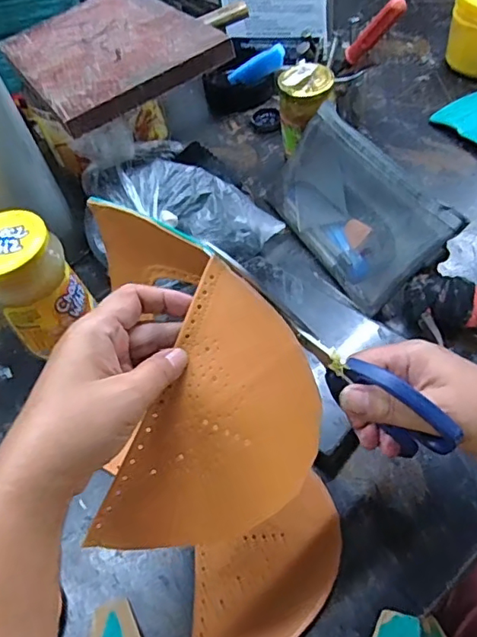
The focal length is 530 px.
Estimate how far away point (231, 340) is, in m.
0.308
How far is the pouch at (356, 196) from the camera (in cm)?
53.1
